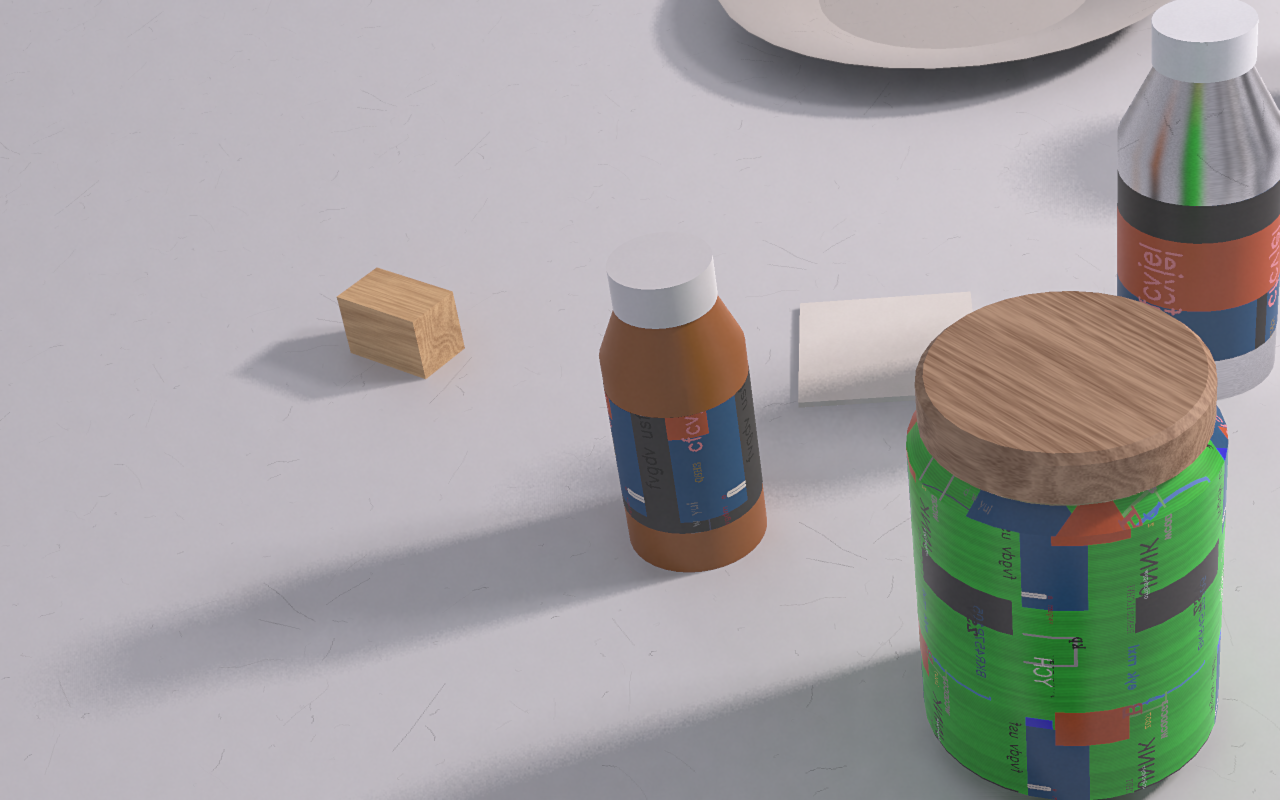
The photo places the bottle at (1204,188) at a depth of 0.618 metres.
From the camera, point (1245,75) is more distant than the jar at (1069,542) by 0.134 metres.
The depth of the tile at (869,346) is 0.707 metres.
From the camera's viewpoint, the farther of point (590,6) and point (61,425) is point (590,6).
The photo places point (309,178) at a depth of 0.859 metres.
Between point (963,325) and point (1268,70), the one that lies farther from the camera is point (1268,70).
